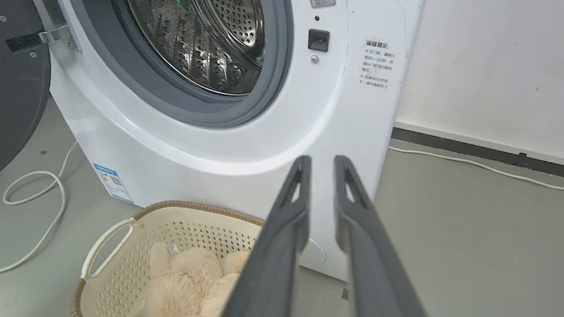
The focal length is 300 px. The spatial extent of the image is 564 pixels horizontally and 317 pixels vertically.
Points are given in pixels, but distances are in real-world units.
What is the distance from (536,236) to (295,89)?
0.71 metres

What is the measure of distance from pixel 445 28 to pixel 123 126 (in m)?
0.74

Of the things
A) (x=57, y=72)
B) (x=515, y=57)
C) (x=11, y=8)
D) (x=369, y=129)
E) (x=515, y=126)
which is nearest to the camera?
(x=369, y=129)

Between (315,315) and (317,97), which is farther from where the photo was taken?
(315,315)

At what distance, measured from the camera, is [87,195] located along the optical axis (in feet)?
2.64

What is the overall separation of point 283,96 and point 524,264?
2.158 ft

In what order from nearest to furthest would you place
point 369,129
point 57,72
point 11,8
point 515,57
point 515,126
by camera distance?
1. point 369,129
2. point 11,8
3. point 57,72
4. point 515,57
5. point 515,126

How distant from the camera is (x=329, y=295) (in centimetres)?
57.8

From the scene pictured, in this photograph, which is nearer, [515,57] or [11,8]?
[11,8]

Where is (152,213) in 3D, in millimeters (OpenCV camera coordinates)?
(-236, 100, 565)

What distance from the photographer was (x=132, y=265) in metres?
0.56

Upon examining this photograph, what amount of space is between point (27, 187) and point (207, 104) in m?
0.67

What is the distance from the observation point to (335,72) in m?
0.32

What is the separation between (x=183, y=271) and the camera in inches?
19.38

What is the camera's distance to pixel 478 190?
750mm

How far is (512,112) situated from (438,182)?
0.27 meters

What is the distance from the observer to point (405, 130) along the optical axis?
88.6cm

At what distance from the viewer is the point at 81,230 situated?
28.52 inches

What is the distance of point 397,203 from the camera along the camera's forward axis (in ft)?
2.42

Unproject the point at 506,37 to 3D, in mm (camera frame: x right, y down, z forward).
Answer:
(531, -289, 620)

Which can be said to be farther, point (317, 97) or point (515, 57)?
point (515, 57)

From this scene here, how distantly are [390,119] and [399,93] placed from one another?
1.26 inches

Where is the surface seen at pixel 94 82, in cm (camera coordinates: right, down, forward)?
(-31.9, -13.2, 52.4)
